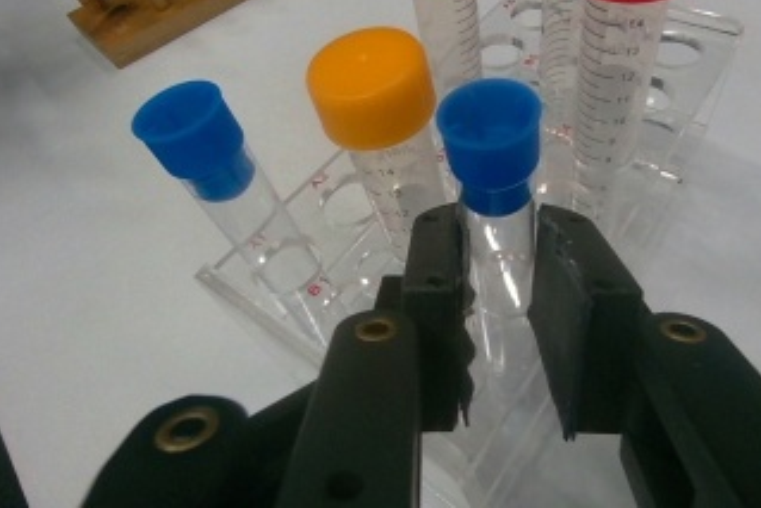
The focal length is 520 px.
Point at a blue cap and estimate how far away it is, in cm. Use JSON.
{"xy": [487, 110], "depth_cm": 6.8}
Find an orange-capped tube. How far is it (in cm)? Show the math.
Location: (368, 75)
Edge pixels: (352, 35), (421, 213)
Apparent span = sqrt((421 - 352)^2 + (213 - 35)^2) = 191 px
Real span: about 3.2 cm
Distance = focal length * real span / apparent span = 520 * 3.2 / 191 = 8.7 cm
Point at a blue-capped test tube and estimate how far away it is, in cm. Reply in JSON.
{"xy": [187, 127], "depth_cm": 8.8}
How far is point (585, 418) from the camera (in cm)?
7.8
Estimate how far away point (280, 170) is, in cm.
24.6
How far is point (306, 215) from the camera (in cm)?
13.6
